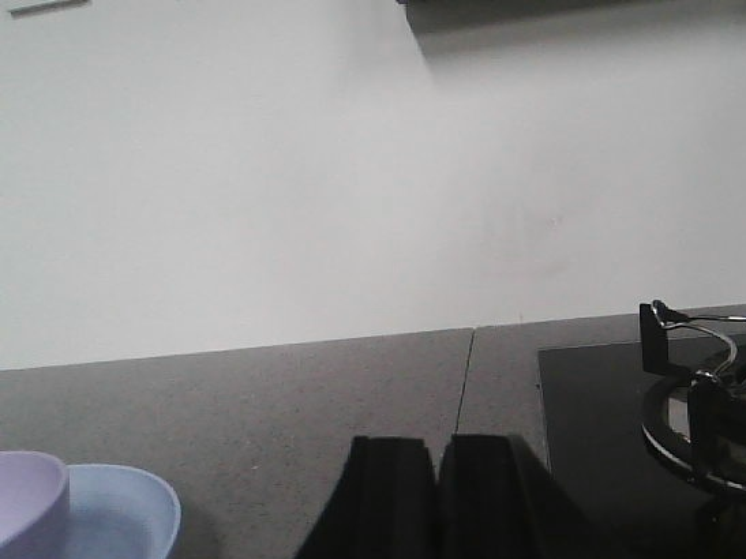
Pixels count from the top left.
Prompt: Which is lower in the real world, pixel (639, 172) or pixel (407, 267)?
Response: pixel (407, 267)

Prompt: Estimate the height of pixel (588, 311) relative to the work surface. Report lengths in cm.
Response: 0.0

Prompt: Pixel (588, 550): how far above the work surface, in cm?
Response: 14.9

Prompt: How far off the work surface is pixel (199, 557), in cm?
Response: 0.0

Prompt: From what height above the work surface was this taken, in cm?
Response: 20.0

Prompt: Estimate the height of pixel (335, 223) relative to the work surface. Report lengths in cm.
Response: 12.2

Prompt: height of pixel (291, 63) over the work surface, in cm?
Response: 27.7

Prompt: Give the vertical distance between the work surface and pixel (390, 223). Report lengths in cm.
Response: 11.5

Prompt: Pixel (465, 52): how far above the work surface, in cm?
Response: 26.3

